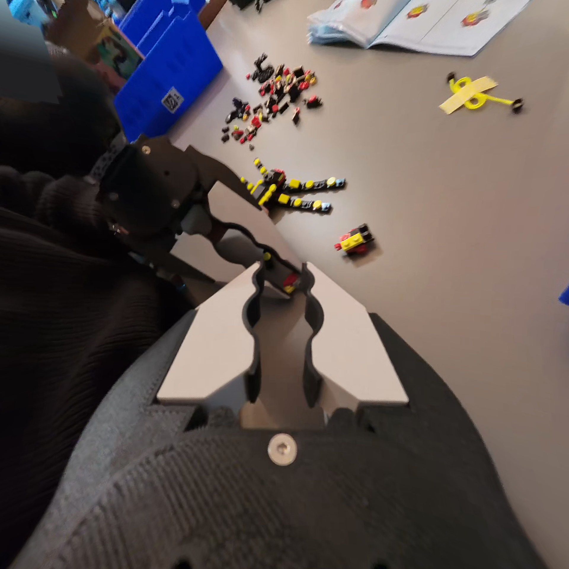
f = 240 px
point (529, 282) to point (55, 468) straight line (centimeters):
31
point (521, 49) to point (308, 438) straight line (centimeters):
31
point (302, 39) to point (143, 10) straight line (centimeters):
62
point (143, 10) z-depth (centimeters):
66
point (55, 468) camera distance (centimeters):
15
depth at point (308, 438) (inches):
2
